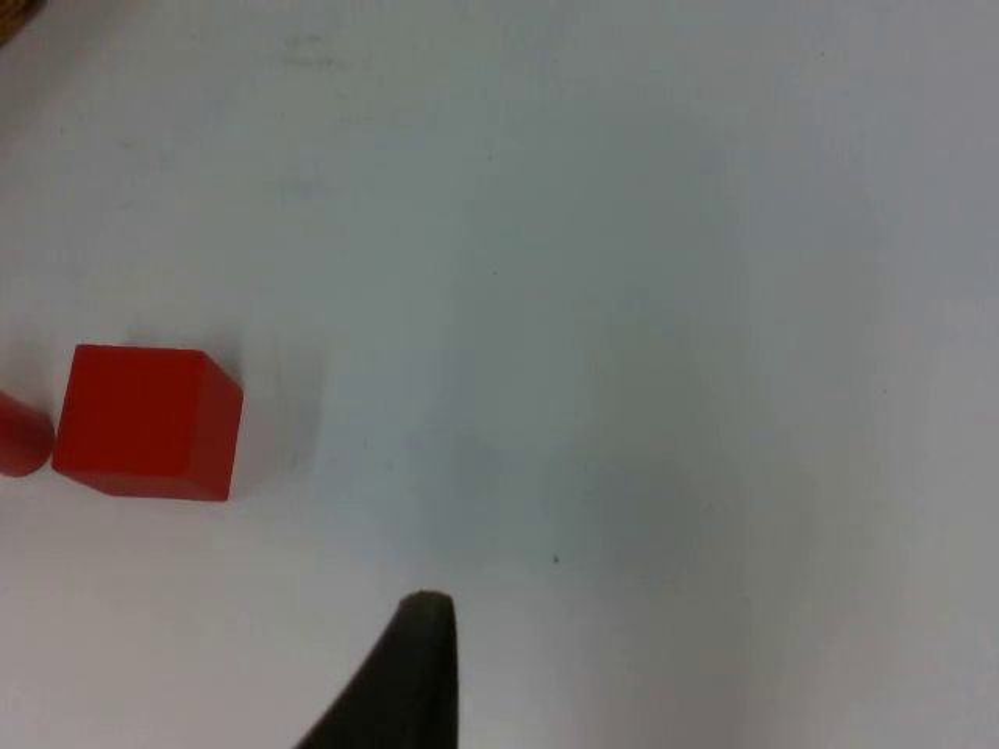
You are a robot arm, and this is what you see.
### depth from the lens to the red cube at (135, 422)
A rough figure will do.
Around 34 cm.

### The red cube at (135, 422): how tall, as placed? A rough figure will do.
Its top is 5 cm up.

